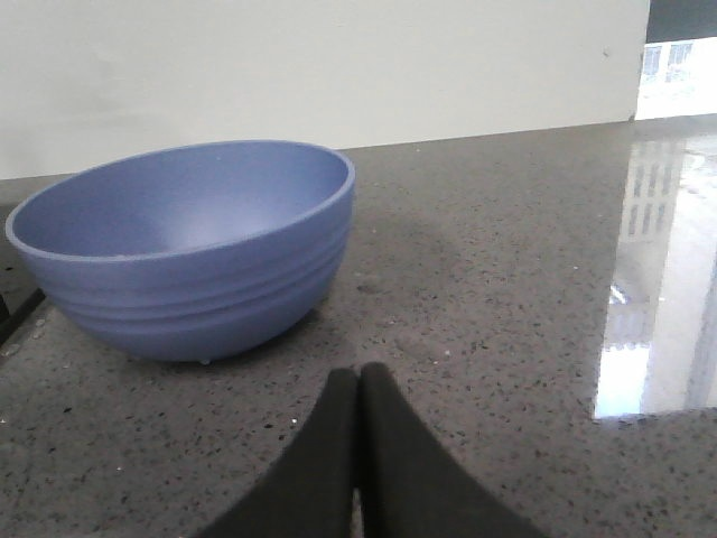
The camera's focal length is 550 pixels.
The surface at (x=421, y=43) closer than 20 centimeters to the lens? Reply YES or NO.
NO.
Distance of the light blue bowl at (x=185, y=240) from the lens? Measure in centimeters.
31.5 centimeters.
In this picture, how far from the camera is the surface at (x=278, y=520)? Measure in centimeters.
6.4 centimeters.
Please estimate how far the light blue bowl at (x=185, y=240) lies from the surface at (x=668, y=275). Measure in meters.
0.265 meters.
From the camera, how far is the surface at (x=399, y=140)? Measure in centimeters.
56.0 centimeters.
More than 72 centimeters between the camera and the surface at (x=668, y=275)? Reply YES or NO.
NO.
